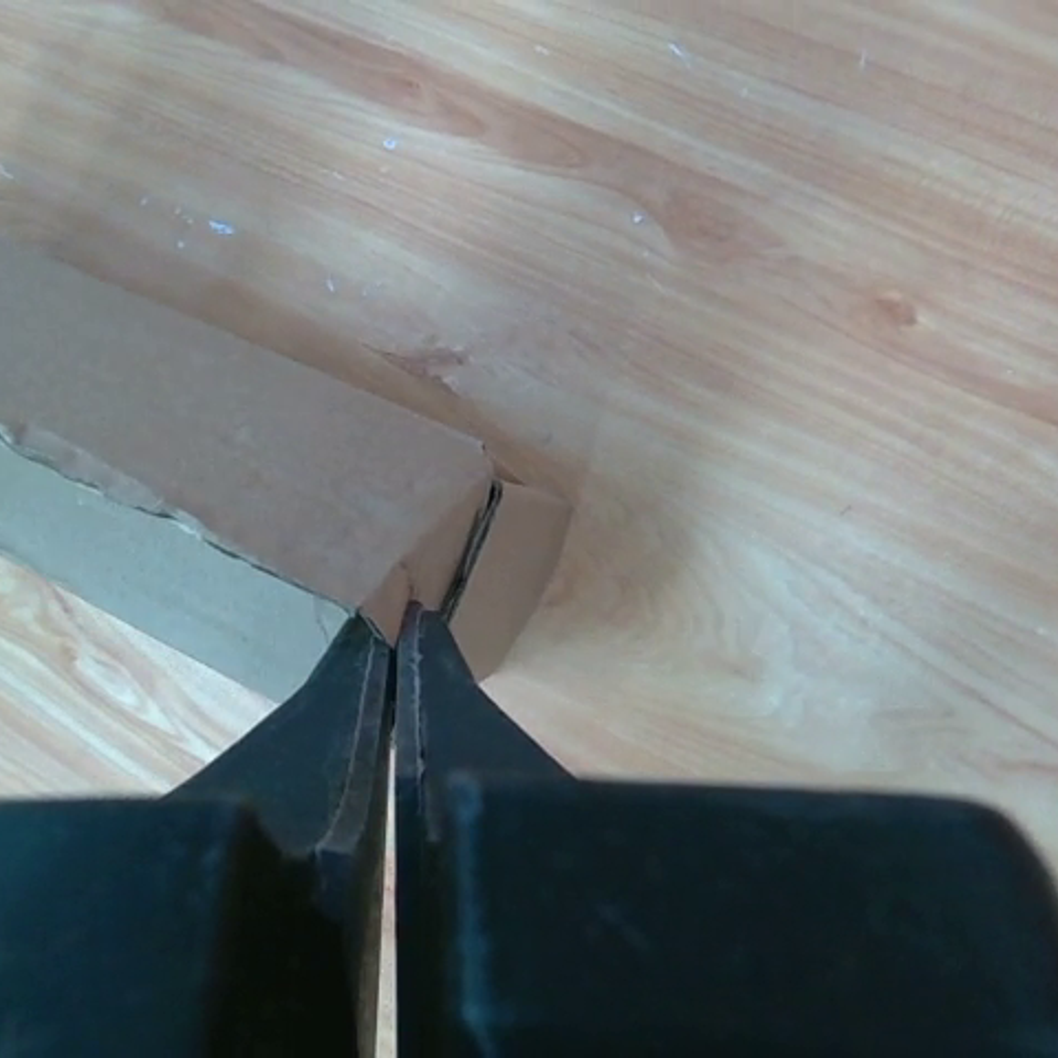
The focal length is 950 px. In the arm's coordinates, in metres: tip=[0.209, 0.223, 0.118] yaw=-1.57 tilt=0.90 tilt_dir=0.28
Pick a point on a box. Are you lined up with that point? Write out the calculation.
Box: at (239, 501)
Spot straight below the gripper: (471, 595)
Gap right in the image: about -0.019 m
Gap up in the image: about 0.022 m
Image right, in the arm's axes = (cos(yaw), sin(yaw)) = (cos(-1.57), sin(-1.57)) = (0.001, -1.000)
Image up, in the arm's axes = (-sin(yaw), cos(yaw)) = (1.000, 0.001)
Move = gap right * image right + gap up * image up = -0.019 * (0.001, -1.000) + 0.022 * (1.000, 0.001) = (0.022, 0.019) m
Target = tip + move = (0.209, 0.223) + (0.022, 0.019) = (0.231, 0.242) m
Length of the move = sqrt(0.022^2 + 0.019^2) = 0.029 m
Lined up (within 0.02 m)? 0.029 >= 0.02, so no
